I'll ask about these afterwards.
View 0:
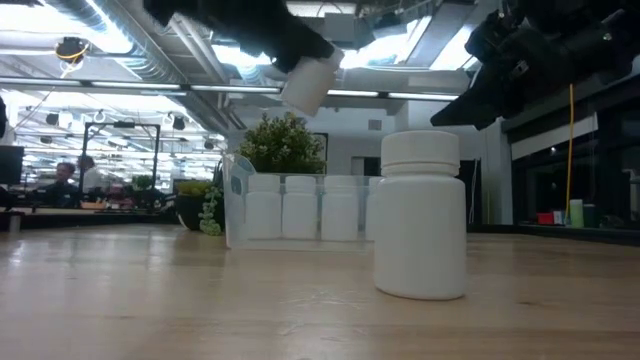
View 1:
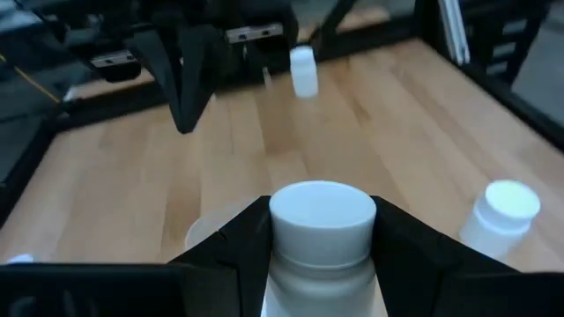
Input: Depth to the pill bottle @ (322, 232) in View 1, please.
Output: ~3.3 inches
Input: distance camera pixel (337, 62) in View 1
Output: ~21.0 inches
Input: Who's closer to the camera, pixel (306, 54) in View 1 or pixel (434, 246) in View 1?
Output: Pixel (434, 246) in View 1
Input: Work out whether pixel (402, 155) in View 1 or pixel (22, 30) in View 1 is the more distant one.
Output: Pixel (22, 30) in View 1
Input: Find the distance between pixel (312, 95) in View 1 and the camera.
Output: ~18.8 inches
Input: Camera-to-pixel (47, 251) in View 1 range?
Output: ~13.9 inches
